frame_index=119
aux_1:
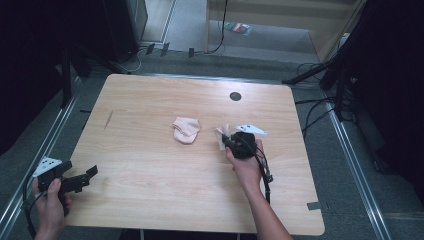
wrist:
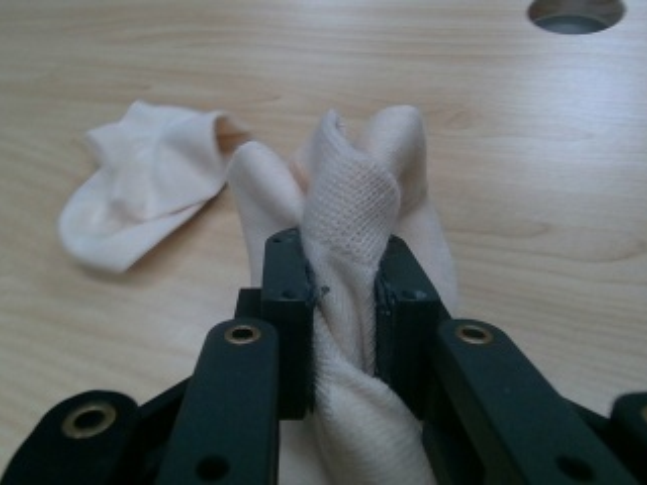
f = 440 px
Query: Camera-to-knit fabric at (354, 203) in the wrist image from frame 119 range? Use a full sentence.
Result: Looking through the camera, the knit fabric at (354, 203) in the wrist image from frame 119 is about 9.3 centimeters away.
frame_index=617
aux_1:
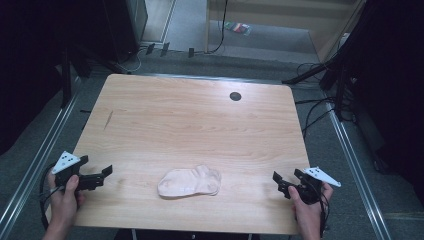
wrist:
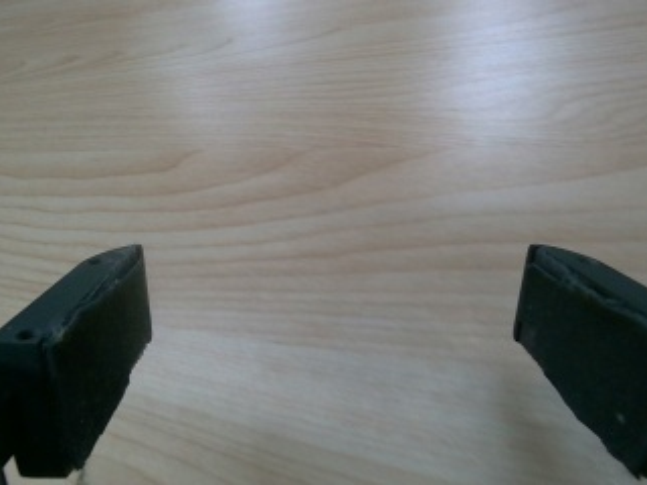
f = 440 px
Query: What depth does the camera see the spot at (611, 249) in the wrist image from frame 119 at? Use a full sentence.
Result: Measured from the camera, the spot at (611, 249) in the wrist image from frame 119 is 17.4 centimeters away.
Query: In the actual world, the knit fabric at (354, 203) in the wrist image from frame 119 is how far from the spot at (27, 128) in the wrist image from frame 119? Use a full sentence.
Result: Taking depth into account, the knit fabric at (354, 203) in the wrist image from frame 119 and the spot at (27, 128) in the wrist image from frame 119 are 30.0 centimeters apart.
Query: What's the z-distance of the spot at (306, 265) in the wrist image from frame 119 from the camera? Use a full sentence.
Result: Along the camera's viewing axis, the spot at (306, 265) in the wrist image from frame 119 is 9.0 centimeters out.
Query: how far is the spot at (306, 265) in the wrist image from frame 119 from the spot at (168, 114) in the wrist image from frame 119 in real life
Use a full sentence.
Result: Taking depth into account, the spot at (168, 114) in the wrist image from frame 119 and the spot at (306, 265) in the wrist image from frame 119 are 19.0 centimeters apart.
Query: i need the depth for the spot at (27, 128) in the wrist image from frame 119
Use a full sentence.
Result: The spot at (27, 128) in the wrist image from frame 119 lies at roughly 29.1 centimeters from the camera.
